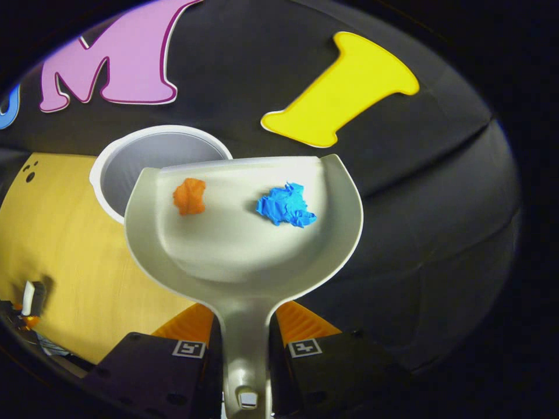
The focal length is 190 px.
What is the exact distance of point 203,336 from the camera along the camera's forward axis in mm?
72

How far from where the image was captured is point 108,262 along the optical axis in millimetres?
285

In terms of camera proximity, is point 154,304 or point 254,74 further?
point 154,304

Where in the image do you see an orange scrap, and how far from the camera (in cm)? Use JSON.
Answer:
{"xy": [190, 196], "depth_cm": 16.8}

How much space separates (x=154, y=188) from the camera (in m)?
0.164

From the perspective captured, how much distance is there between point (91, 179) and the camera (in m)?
0.162

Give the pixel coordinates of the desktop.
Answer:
[62, 256]

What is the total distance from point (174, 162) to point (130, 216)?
24.0 centimetres

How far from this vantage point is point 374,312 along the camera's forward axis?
0.522m

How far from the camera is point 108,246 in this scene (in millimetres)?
302

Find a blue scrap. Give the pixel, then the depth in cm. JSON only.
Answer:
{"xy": [286, 204], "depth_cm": 17.4}

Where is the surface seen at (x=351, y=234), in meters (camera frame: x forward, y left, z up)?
(0.148, -0.061, -0.023)

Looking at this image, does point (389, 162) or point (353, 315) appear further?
point (353, 315)

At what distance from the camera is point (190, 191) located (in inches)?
6.66

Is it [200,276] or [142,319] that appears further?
[142,319]

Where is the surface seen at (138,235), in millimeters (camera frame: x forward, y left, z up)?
(125, 119, -25)

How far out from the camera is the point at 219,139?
0.331 m

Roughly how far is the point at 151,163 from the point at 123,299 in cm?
35.8

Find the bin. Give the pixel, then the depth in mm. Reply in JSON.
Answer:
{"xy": [130, 169], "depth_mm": 250}

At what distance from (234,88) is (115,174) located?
0.825 feet

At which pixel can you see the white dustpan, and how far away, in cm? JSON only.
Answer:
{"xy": [242, 256], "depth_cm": 15.9}

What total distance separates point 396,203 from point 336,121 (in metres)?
0.348
